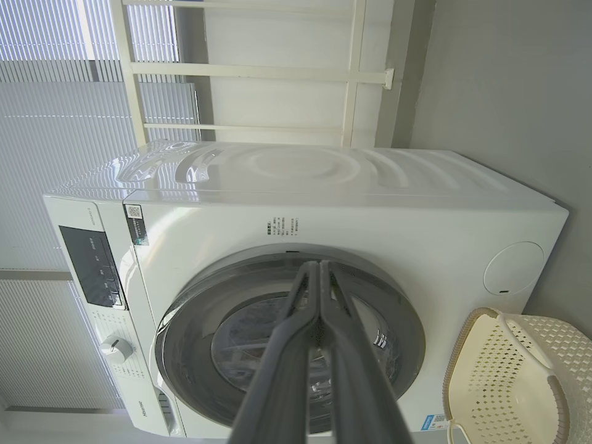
What's the depth to the spot at (409, 243) (millimetres)? No need to be exact. Reply in plain English. Answer: It's 456 mm away.
Measure the straight-line distance from the spot at (382, 232) to the spot at (409, 243). Report lengths in millimetres. No need to be exact. Reply in plain English. Answer: It's about 50 mm.
Please tell me the depth of the spot at (274, 246) as seen from the camera. Report lengths in millimetres. No need to be exact. Reply in plain English. Answer: Roughly 442 mm from the viewpoint.
How far does the camera sit from the spot at (238, 237) (millimetres)? No need to be exact. Reply in plain English. Answer: Looks like 449 mm.
If you stretched a string from the spot at (42, 338) straight to the spot at (246, 243), how long would it be (millimetres)? No need to be exact. Reply in plain English. Answer: Close to 1939 mm.
In this picture, how far from the camera is the spot at (42, 338) (millimetres)? No need to be exact. Reply in plain English. Answer: The camera is 1705 mm from the spot at (42, 338).
In this picture, how far from the camera is the spot at (382, 232) (millimetres)? No need to be exact. Reply in plain English. Answer: The spot at (382, 232) sits about 446 mm away.
